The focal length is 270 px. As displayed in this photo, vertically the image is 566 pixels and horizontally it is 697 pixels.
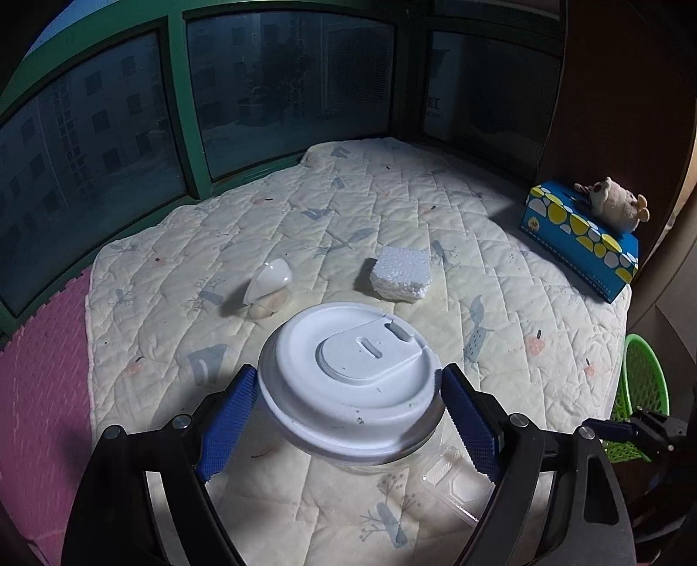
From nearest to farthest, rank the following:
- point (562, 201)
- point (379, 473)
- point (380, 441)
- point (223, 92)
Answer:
1. point (380, 441)
2. point (379, 473)
3. point (562, 201)
4. point (223, 92)

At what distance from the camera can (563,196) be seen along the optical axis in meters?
0.330

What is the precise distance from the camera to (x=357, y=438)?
0.302 ft

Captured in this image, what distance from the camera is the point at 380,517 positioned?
0.493ft

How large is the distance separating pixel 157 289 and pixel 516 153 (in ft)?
2.767

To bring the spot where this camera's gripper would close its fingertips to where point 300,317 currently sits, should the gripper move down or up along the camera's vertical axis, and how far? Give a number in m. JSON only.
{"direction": "up", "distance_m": 0.024}

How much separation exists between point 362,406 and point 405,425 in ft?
0.063

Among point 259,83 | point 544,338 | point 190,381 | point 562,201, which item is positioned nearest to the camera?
point 190,381

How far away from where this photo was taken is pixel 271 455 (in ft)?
0.602

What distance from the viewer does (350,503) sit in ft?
0.521

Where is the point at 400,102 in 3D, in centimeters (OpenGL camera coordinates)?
(16.0, 58.3, -64.1)

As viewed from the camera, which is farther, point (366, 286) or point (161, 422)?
point (366, 286)

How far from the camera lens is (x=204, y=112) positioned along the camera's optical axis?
0.379 m

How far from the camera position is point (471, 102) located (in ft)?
1.837

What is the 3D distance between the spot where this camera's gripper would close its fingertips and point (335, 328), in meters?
0.020

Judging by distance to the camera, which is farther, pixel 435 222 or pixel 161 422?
pixel 435 222

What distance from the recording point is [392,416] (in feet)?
0.306

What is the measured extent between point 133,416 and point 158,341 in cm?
9.4

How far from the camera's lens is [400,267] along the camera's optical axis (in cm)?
29.0

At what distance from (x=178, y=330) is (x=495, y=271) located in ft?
1.329

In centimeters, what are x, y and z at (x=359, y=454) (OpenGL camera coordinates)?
(0.5, -6.1, -9.0)

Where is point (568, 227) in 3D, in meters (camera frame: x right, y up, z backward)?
(0.342, 0.106, -0.300)

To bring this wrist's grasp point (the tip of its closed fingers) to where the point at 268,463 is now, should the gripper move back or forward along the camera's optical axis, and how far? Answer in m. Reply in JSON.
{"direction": "forward", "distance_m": 0.048}

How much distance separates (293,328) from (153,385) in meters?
0.209

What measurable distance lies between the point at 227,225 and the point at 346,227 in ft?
0.636

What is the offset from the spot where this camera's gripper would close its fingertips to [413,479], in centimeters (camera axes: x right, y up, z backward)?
(5.2, -11.0, -4.0)

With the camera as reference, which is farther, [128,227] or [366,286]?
[128,227]
